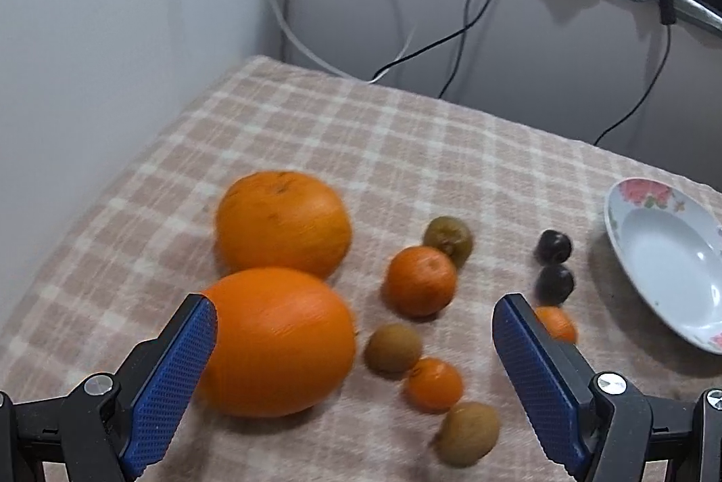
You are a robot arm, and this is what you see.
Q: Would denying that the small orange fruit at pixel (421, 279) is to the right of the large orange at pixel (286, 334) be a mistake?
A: yes
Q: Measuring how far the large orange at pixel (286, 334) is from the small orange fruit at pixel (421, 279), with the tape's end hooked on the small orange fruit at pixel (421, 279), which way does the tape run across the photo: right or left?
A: left
